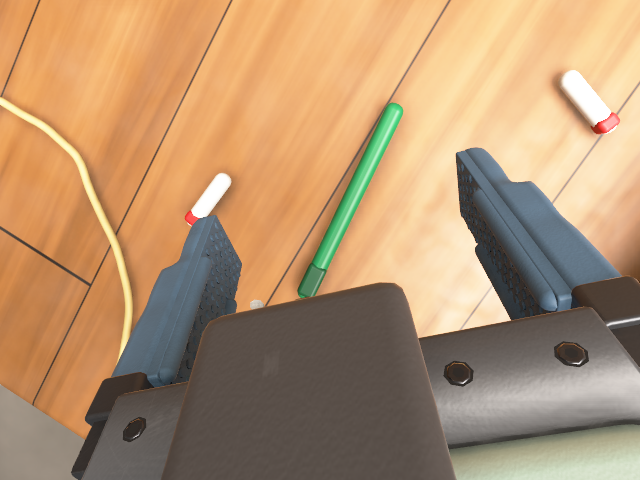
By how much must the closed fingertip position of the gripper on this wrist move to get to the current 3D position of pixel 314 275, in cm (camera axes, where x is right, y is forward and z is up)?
(-1.1, 9.7, -3.4)

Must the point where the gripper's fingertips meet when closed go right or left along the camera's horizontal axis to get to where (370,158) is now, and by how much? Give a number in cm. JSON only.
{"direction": "right", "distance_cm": 2.4}

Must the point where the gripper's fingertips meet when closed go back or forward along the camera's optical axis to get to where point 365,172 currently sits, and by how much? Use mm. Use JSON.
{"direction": "forward", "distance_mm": 84}

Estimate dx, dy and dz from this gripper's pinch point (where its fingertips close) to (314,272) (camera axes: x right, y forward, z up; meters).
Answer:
(-0.011, 0.096, -0.032)

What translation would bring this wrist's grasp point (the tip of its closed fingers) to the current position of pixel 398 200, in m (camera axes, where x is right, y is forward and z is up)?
(0.044, 0.095, 0.015)

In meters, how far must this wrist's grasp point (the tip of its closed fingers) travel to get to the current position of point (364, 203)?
0.101

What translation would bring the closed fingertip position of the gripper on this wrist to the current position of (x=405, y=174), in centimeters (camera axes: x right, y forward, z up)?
(4.8, 9.2, 3.1)

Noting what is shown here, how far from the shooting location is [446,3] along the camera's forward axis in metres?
0.233

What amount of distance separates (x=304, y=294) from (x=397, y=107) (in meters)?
0.132

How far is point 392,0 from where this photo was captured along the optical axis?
0.775ft

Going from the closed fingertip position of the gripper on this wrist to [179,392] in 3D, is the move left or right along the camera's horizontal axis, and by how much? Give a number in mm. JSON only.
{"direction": "left", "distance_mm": 36}

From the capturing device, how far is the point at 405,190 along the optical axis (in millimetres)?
251

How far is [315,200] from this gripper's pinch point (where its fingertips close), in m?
0.103

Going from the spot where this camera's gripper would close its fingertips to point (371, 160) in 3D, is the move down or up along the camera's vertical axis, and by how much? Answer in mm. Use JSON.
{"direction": "up", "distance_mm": 38}

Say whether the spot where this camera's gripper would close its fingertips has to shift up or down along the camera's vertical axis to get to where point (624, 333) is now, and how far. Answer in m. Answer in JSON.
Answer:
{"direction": "down", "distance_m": 0.028}

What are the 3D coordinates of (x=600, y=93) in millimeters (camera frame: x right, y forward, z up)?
(166, 229, 87)

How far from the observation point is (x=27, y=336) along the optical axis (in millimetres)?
302

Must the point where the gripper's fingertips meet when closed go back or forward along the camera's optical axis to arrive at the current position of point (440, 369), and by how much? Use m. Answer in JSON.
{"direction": "back", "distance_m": 0.091}
